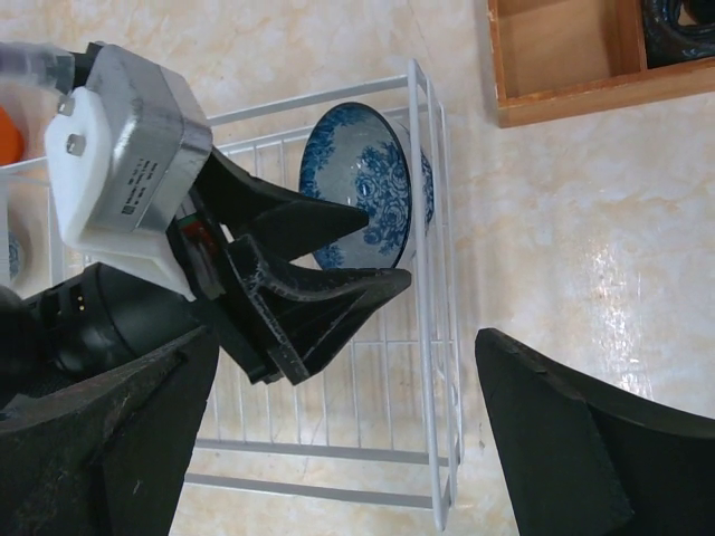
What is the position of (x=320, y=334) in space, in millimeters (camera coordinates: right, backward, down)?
(-19, -220, 31)

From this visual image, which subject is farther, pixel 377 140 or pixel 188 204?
pixel 377 140

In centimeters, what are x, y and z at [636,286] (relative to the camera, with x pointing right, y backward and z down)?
(20.4, -31.7, 1.1)

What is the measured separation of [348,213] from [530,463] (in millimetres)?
185

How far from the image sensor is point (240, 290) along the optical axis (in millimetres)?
172

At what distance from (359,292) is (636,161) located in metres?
0.241

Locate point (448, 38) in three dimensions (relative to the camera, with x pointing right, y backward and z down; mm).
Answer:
(75, -358, -192)

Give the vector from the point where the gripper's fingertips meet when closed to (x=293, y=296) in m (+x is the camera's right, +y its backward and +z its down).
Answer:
(-0.021, -0.022, -0.011)

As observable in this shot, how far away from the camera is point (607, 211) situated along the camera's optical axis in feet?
1.057

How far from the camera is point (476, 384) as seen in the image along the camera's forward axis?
356 mm

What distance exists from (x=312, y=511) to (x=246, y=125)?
375 mm

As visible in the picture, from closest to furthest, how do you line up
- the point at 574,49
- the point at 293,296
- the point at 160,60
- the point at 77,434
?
the point at 77,434 → the point at 293,296 → the point at 574,49 → the point at 160,60

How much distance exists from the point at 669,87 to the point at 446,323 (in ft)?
0.735

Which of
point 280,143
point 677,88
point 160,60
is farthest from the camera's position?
point 160,60

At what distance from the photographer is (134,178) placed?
12.5cm

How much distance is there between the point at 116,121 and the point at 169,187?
24mm

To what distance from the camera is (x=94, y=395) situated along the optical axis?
8.5cm

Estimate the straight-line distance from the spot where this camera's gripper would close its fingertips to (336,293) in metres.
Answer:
0.051

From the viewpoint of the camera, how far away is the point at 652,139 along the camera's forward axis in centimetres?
31.1

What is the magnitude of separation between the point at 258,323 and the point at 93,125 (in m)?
0.098

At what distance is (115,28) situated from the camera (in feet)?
1.570

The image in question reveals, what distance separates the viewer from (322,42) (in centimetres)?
39.6

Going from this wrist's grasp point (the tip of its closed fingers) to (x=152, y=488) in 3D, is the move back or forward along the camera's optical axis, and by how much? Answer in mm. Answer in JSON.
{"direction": "back", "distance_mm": 48}

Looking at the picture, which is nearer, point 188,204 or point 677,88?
point 188,204

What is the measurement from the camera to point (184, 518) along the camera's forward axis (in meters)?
0.459

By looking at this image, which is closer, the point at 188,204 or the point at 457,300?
the point at 188,204

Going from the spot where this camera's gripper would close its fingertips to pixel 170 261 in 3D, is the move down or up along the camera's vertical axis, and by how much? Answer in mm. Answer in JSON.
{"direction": "up", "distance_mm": 24}
